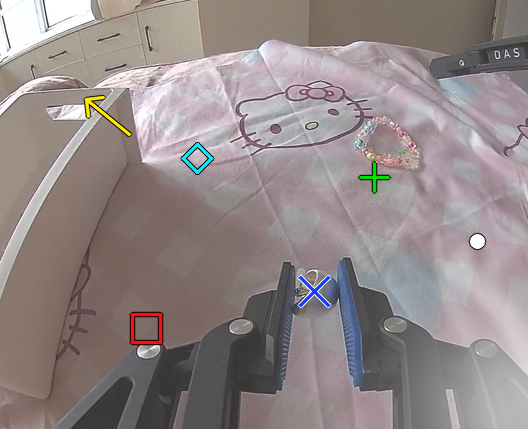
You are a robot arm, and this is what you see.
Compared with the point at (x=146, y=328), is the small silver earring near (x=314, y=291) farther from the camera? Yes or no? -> No.
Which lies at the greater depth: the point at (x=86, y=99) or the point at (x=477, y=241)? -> The point at (x=86, y=99).
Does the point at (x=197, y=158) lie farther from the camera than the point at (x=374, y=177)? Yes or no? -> Yes.
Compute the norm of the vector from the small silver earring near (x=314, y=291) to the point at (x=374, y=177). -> ~0.207m.
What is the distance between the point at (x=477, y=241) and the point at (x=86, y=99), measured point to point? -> ~0.425m.
